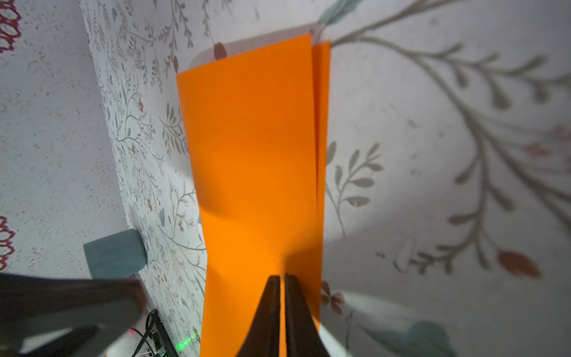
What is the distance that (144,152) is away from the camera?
0.24 meters

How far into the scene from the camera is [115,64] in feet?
0.84

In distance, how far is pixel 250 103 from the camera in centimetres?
8.8

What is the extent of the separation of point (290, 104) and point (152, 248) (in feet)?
1.12

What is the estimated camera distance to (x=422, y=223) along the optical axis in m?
0.06

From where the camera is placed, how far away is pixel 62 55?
37.9 cm

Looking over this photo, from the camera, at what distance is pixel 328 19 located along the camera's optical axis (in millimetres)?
61

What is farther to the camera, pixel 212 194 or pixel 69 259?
pixel 69 259

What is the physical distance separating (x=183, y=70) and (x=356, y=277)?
0.489ft

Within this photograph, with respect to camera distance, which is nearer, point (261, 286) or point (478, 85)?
point (478, 85)

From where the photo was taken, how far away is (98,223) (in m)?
0.48

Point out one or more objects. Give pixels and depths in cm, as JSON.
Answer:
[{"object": "teal cup", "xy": [114, 254], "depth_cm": 33.4}]

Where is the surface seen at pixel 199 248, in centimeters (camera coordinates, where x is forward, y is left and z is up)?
(17.4, 7.4, -6.1)

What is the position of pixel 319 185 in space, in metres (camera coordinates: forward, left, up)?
(0.075, -0.013, -0.004)

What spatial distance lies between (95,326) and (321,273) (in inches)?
3.94

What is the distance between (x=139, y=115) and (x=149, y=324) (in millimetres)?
376

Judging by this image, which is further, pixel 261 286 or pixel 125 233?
pixel 125 233

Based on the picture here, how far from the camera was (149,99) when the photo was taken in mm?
191
